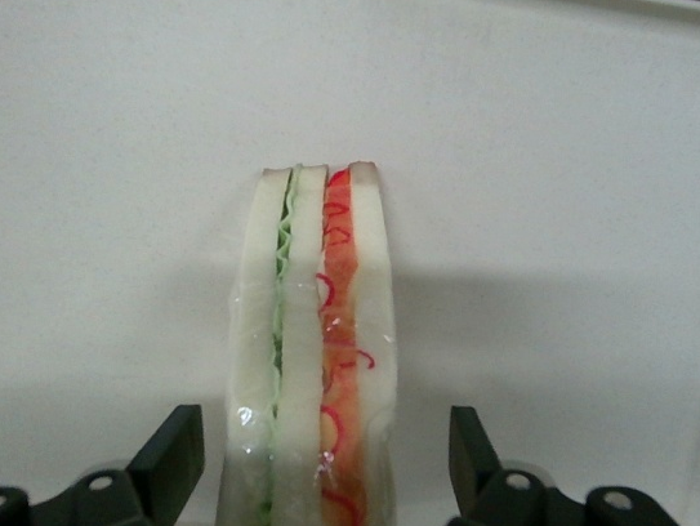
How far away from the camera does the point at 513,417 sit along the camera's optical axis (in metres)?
0.224

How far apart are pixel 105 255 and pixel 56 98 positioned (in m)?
0.062

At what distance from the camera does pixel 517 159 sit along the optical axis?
0.206 meters

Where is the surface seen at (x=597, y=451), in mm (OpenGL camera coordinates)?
(116, -88, -229)

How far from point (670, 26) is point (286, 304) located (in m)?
0.193

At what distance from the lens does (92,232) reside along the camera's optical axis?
0.660 ft

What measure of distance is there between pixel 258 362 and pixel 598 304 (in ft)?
0.510

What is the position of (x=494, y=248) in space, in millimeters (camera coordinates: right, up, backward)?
(62, 6, -211)

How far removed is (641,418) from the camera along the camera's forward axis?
0.746 ft

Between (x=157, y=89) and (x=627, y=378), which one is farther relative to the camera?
(x=627, y=378)

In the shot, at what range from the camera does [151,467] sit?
0.391 feet

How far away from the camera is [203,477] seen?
0.719 feet

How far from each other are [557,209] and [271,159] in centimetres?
12.2

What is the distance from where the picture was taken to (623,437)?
0.750 feet

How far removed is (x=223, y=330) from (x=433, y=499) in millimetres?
123

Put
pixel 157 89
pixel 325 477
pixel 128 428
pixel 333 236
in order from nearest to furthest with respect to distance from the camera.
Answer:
pixel 325 477 < pixel 333 236 < pixel 157 89 < pixel 128 428

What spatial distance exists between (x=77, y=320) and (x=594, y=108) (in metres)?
0.230

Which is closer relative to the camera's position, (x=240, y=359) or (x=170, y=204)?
(x=240, y=359)

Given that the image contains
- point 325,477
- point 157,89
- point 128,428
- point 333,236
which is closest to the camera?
point 325,477

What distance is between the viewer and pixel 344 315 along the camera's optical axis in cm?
14.8

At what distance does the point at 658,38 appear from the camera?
200mm

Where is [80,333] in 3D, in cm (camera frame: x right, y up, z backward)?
(-11.0, -2.9, -20.7)

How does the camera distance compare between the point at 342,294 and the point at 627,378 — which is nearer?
the point at 342,294
